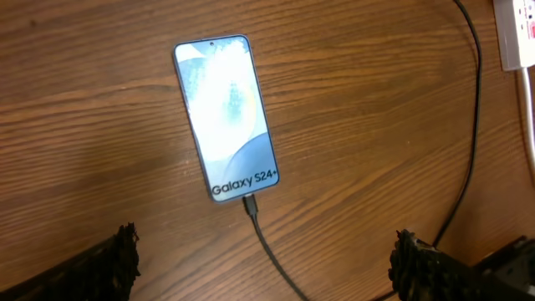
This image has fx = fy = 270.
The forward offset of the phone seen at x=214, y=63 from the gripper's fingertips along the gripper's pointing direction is 20.3 cm.
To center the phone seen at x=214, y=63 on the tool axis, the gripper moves 5.2 cm to the left and 3.2 cm up.
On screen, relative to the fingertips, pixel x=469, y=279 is lower.
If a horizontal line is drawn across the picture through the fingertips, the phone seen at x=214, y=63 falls above it.
